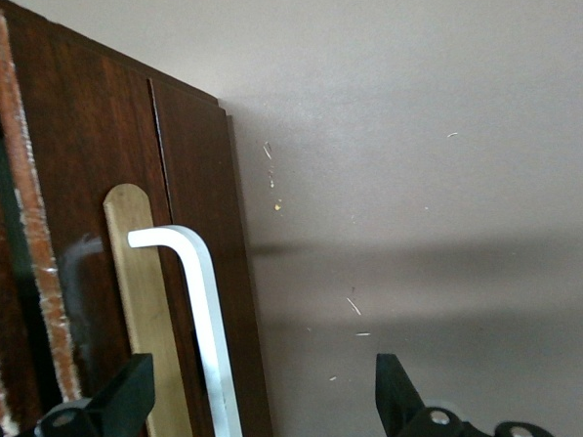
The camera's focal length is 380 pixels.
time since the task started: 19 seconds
**Question:** What is the distance between the white handle near (204,324) and pixel (327,47), measured point to point? Tell me briefly.
**Answer:** Close to 21.9 cm.

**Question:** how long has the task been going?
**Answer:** it's been going for 19 seconds.

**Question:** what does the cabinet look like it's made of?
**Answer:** dark brown wood

**Question:** Pixel (511,327) and pixel (196,211): distance? Tell me briefly.
**Answer:** Approximately 23.9 cm.

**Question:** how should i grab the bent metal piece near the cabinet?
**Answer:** close the gripper around its long straight section and pull gently.

**Question:** does the camera sit more than 40 cm from the white handle near (204,324)
**Answer:** Nope.

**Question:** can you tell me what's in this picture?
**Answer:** a close view of a dark wooden cabinet with a pale handle on it, next to a scuffed grey wall, with black gripper fingers at the bottom.

